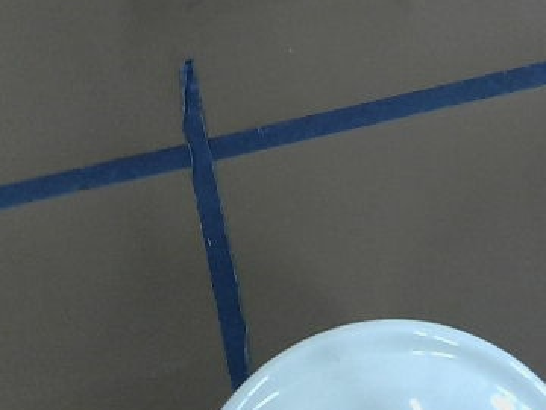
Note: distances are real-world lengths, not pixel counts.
How long would a straight line from point <276, 316> to point <140, 257> be?
Answer:
0.058 metres
How far is point <443, 192> from me, looking through this camera?
Answer:
0.272 metres
What is the depth value of point <61, 187>?
Answer:
0.291 metres
What distance separates point <140, 257> from the camera?
Answer:
0.282 metres
How much distance separates the camera from point <273, 330>?
Answer:
0.270 metres
If I'm looking through this camera, how far away is point <276, 316>?
Answer:
0.271 metres
How far away does point <20, 312> sit from the point where this was shot?
Answer:
0.284 metres
